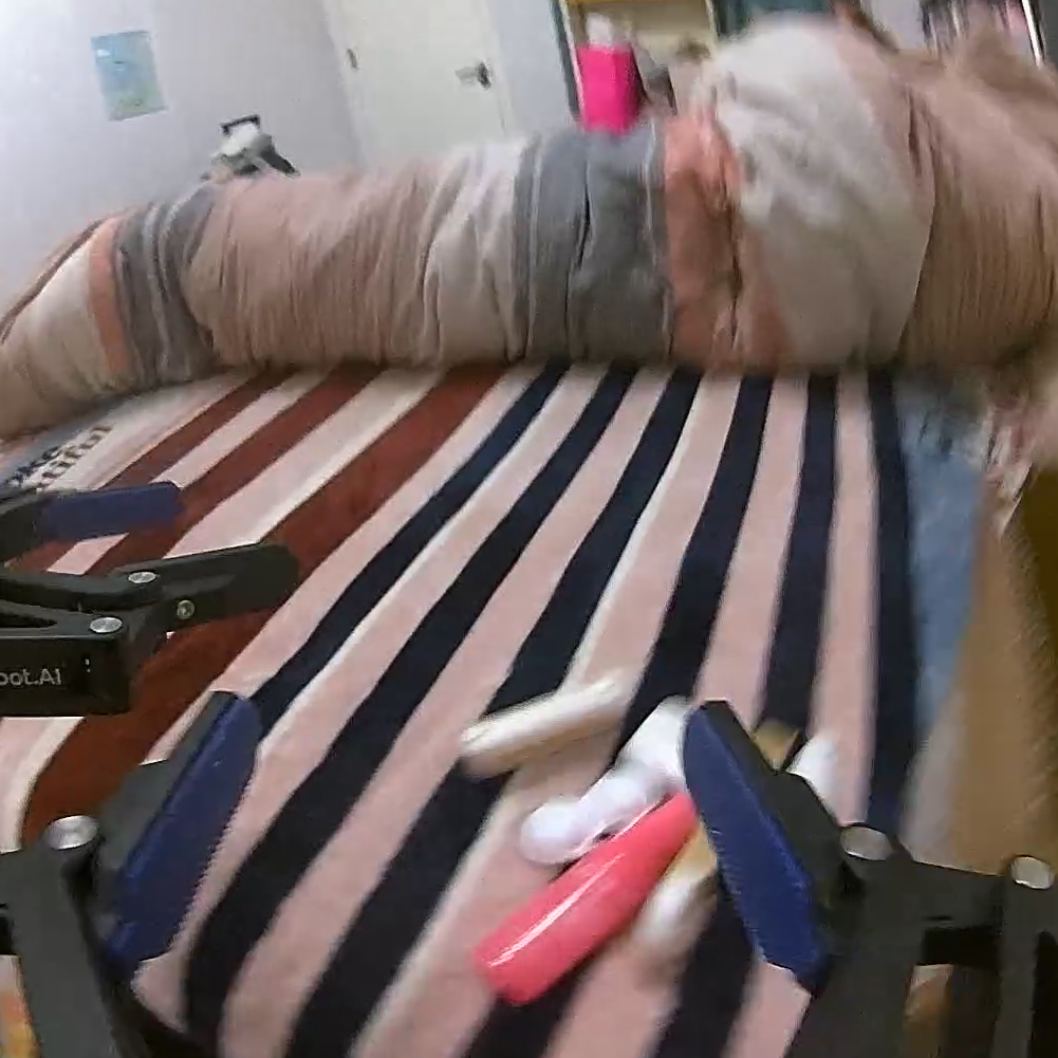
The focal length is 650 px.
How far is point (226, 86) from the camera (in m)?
2.323
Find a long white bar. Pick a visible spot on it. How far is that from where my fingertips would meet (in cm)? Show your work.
Where the fingertips would meet: pixel (467, 712), depth ≈ 12.9 cm
Long white bar: pixel (543, 727), depth ≈ 29.0 cm
Ahead = object depth − fingertip depth = 29.0 − 12.9 = 16.1 cm
Right of the fingertips ≈ 3.7 cm
Down from the fingertips ≈ 5.3 cm
Distance = √(ahead² + right² + down²) = √(16.1² + 3.7² + 5.3²) = 17.3 cm
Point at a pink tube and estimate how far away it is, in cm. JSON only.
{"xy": [586, 907], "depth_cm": 21.8}
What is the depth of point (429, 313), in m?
0.644
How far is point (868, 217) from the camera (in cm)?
40.6
